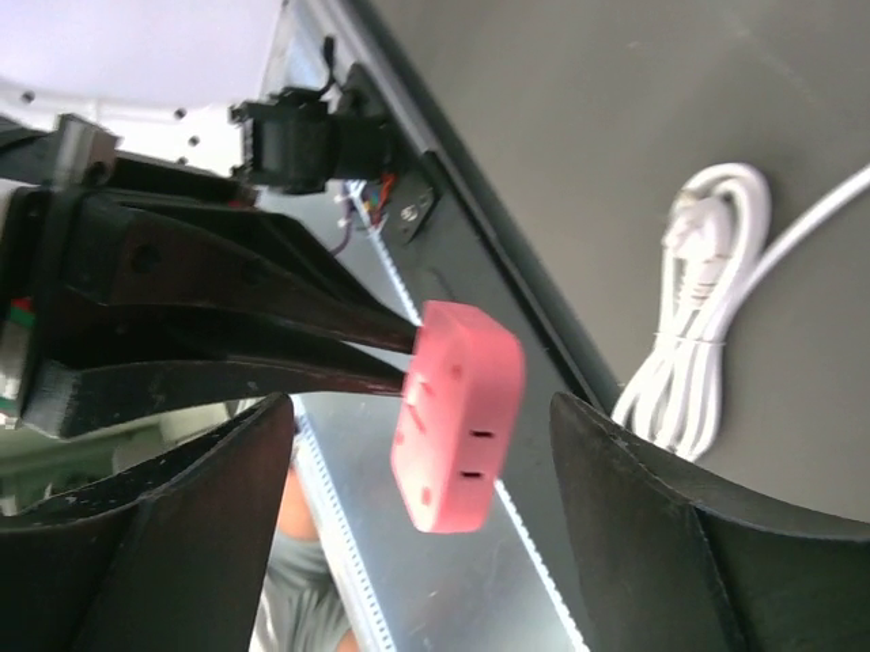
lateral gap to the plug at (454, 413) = right: 9 millimetres
